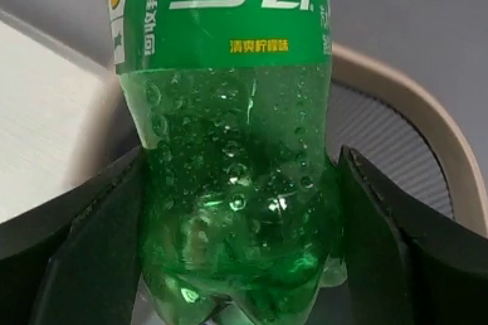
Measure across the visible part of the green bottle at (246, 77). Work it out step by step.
Physical span ≈ 5.6 cm
Opposite edges: (121, 85), (330, 72)
Apparent span = √((330 - 121)² + (85 - 72)²) = 209 px
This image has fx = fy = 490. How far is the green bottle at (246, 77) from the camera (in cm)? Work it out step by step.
Distance from the camera = focal length · physical span / apparent span = 490 · 5.6 / 209 = 13.1 cm
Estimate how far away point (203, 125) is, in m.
0.124
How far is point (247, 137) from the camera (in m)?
0.124
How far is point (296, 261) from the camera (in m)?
0.123
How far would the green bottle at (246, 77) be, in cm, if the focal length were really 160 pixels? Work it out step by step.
Distance from the camera = focal length · physical span / apparent span = 160 · 5.6 / 209 = 4.3 cm
